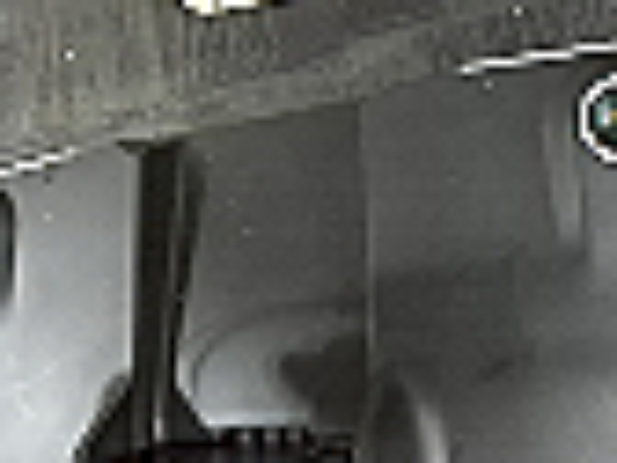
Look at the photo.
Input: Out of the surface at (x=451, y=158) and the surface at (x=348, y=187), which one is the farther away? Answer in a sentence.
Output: The surface at (x=348, y=187) is more distant.
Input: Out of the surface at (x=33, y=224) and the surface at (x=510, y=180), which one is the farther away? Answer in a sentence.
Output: The surface at (x=33, y=224) is more distant.
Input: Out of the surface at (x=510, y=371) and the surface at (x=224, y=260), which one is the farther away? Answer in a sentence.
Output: The surface at (x=224, y=260) is more distant.
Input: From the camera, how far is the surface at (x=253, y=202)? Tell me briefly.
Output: Estimated at 0.526 metres.
